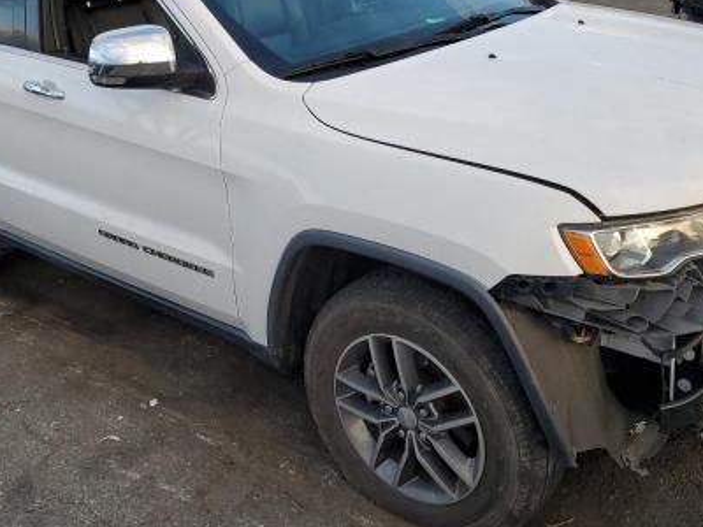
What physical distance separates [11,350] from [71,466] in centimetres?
108

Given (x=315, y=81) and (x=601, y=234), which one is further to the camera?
(x=315, y=81)

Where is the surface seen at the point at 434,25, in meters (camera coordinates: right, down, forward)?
(0.30, -0.85, 3.35)

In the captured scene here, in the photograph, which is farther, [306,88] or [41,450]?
[41,450]

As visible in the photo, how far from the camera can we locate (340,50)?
3.09 metres

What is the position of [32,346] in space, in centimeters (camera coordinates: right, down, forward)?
(-144, 37, 432)

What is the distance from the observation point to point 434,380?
109 inches

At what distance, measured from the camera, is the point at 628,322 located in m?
2.29

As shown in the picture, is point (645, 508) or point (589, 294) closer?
point (589, 294)

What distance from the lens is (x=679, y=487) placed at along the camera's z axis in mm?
3060

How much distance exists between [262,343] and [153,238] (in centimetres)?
58

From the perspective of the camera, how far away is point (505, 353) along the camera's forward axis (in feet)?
8.25

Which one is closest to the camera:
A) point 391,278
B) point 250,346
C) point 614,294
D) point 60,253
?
point 614,294

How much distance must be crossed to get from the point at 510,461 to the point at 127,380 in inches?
75.4

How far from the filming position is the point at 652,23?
3.46 m

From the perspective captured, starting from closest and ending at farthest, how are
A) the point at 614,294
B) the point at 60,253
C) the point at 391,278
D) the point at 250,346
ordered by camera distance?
1. the point at 614,294
2. the point at 391,278
3. the point at 250,346
4. the point at 60,253

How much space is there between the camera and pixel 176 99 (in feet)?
10.1

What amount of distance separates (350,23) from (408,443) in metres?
1.42

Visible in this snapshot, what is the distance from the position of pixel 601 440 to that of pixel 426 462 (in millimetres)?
576

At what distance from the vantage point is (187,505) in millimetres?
3167

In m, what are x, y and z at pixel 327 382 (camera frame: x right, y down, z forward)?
(-0.07, 0.37, 2.98)

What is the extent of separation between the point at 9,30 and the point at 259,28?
1.36 metres

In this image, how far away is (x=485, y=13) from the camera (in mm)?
3530
